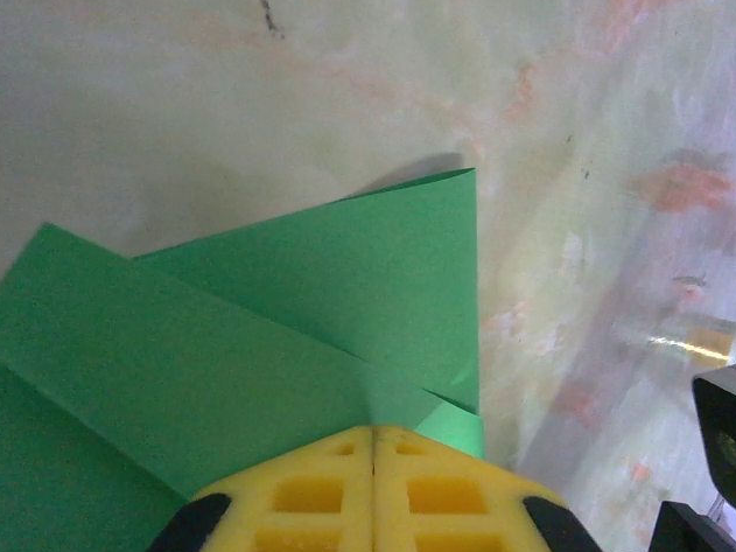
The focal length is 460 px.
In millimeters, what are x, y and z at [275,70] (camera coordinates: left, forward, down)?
(13, 65, -29)

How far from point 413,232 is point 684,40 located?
0.15 metres

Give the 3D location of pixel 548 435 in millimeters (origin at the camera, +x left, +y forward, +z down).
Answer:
(-63, 158, 55)

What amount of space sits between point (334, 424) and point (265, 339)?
23 mm

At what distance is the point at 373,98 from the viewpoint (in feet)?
0.26

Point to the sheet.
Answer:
[286,311]

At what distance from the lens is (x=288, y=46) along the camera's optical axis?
66mm

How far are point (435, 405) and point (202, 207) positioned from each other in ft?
0.22

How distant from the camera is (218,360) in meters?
0.07

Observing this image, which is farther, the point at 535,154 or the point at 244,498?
the point at 535,154

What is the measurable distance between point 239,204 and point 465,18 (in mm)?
59

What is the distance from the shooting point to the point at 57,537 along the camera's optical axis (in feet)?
0.19

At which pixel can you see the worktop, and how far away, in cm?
(229, 113), 6.2 cm

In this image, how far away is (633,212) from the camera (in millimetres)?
168

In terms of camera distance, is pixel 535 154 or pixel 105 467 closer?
pixel 105 467

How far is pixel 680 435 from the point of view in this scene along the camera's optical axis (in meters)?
0.31

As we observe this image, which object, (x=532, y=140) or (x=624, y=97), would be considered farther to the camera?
(x=624, y=97)

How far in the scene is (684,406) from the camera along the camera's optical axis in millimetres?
299

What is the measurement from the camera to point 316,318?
0.256 feet
